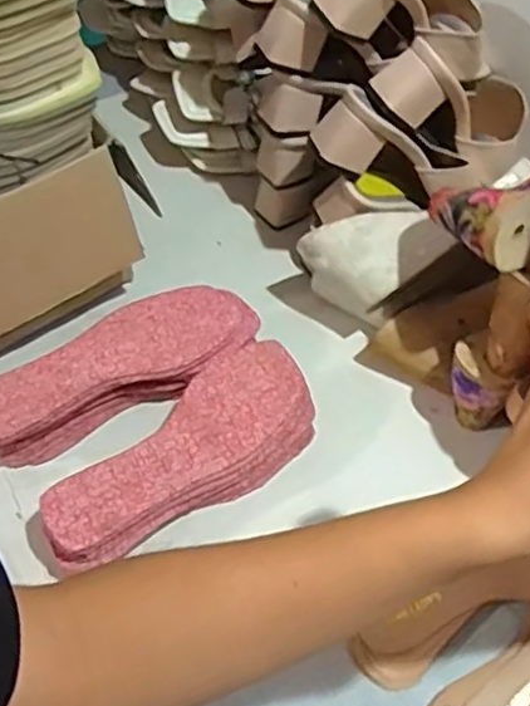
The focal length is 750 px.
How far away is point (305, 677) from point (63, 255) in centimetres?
38.9

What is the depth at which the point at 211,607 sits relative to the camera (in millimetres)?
338

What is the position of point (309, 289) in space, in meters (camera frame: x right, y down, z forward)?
(0.047, -0.067, 0.786)

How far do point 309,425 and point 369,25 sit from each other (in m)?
0.348

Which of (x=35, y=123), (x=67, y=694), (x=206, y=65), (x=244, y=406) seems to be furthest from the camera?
(x=206, y=65)

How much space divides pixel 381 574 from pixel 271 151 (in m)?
0.501

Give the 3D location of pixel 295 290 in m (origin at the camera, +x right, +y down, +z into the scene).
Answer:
(0.032, -0.066, 0.790)

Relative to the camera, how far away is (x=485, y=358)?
2.086 feet

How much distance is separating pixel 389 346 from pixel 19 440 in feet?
1.099

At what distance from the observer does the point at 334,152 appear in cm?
65.7

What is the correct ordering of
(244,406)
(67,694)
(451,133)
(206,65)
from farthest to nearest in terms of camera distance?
(206,65), (451,133), (244,406), (67,694)

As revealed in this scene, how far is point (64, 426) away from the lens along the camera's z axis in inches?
25.98

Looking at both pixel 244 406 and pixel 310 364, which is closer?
pixel 244 406

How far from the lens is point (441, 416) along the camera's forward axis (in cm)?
70.6

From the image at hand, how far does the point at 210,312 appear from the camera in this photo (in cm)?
68.1

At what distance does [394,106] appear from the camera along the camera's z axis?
0.655 metres

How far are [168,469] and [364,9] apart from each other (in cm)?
40.6

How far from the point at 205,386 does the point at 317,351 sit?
0.139 meters

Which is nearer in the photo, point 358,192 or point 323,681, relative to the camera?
point 323,681

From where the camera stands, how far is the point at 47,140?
58.7 cm

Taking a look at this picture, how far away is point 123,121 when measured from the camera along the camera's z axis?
916 millimetres

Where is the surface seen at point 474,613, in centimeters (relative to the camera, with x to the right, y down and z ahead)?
(16.3, 20.3, 60.2)

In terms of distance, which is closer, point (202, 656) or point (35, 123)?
point (202, 656)
